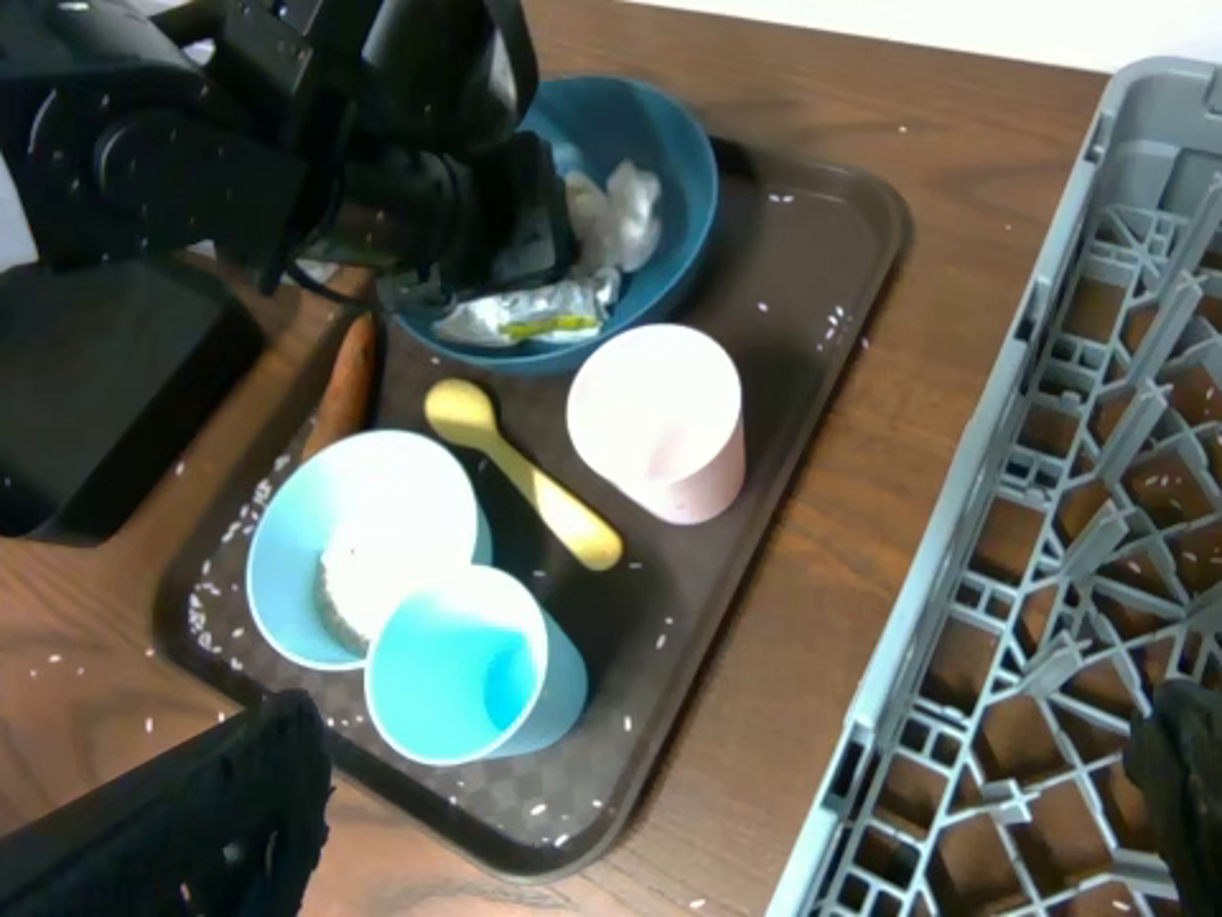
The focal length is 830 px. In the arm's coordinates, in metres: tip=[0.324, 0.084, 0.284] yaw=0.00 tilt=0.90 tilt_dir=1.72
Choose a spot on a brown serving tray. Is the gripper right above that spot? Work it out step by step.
Brown serving tray: at (530, 811)
Going straight down, the gripper lands at: (829, 823)
Offset right in the picture ≈ -0.141 m
Offset up in the picture ≈ 0.009 m
Picture right, in the arm's axes = (cos(yaw), sin(yaw)) = (cos(0.00), sin(0.00)) = (1.000, 0.000)
Picture up, in the arm's axes = (-sin(yaw), cos(yaw)) = (0.000, 1.000)
Move = offset right · picture right + offset up · picture up = -0.141 · (1.000, 0.000) + 0.009 · (0.000, 1.000) = (-0.141, 0.009) m
Goal = tip + move = (0.324, 0.084) + (-0.141, 0.009) = (0.183, 0.093) m
Distance to move = √((-0.141)² + 0.009²) = 0.141 m
Lined up (within 0.02 m)? 0.141 ≥ 0.02, so no
